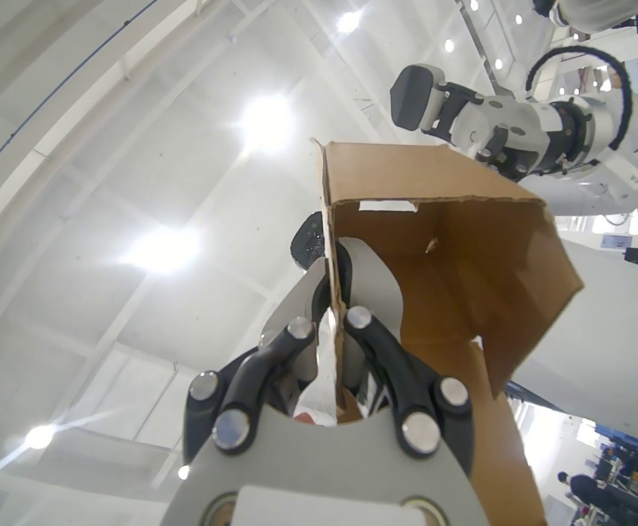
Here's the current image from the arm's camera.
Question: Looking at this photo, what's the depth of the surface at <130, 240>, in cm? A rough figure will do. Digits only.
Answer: 366

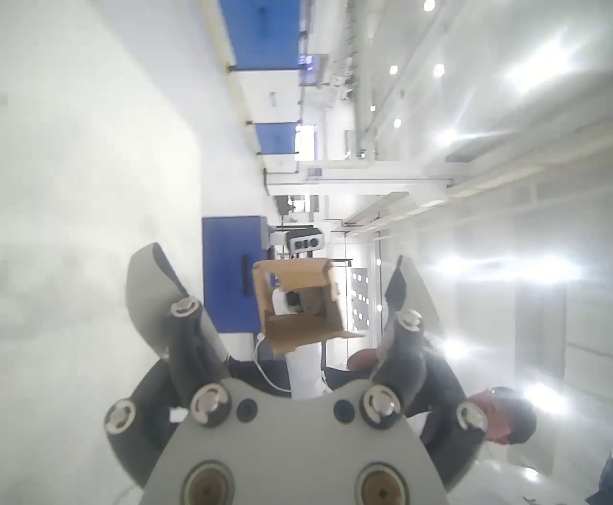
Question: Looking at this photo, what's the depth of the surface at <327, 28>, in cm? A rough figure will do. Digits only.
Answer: 479

